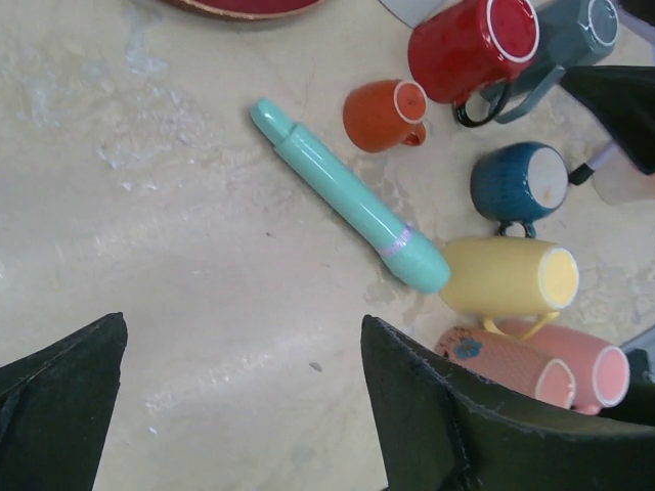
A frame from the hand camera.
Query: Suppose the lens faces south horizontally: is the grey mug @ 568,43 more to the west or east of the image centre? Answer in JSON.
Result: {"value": "west"}
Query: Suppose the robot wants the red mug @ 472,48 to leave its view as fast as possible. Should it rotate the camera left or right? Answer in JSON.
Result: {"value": "left"}
